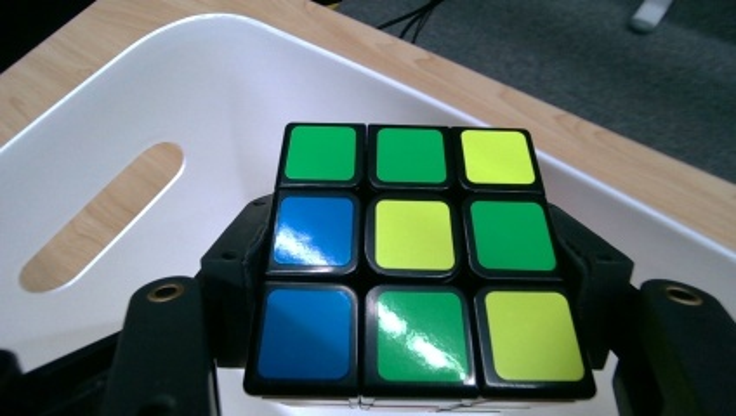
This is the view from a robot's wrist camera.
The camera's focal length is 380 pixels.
| est. distance the spot at pixel x=634, y=205 to the scrambled puzzle cube at x=414, y=260 | 6.6 cm |
| depth to the scrambled puzzle cube at x=414, y=260 | 7.8 cm |
| the spot at pixel x=478, y=175 range from camera | 8.8 cm |
| measured depth of the spot at pixel x=594, y=167 | 26.7 cm |
| straight-line distance the spot at pixel x=575, y=172 to the spot at pixel x=212, y=210 | 18.6 cm |
